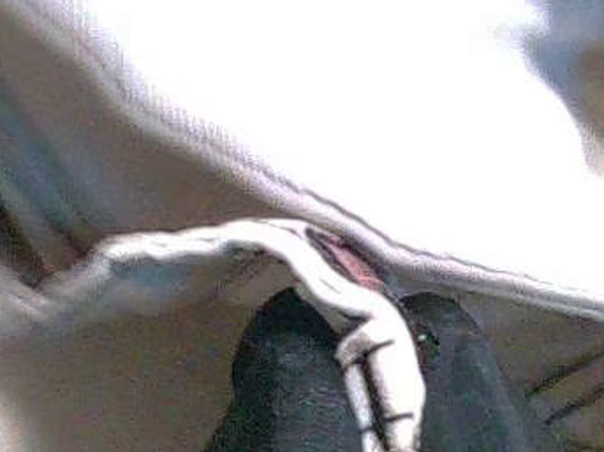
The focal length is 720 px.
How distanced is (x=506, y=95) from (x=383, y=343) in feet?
0.206

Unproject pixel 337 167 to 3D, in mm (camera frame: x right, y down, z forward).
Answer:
(4, -7, 85)

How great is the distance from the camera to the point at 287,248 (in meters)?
0.071

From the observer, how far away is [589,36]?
12.1 cm

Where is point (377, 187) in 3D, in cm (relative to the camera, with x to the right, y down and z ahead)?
(0.9, -0.5, 8.6)

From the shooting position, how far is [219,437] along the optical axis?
65 millimetres

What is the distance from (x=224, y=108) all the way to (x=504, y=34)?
0.192 ft

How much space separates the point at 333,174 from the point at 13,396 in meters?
0.059

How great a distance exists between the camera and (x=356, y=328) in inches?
2.70

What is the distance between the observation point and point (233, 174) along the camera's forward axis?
0.264 feet

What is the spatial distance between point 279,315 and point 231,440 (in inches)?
0.54

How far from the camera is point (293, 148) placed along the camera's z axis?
0.272ft

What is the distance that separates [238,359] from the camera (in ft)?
0.234

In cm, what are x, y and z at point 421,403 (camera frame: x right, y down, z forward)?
(1.1, 1.6, 6.5)

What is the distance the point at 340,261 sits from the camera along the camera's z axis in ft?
0.239

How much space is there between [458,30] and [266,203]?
5.4cm

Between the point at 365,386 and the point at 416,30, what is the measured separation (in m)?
0.067

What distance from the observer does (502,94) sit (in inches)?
4.51
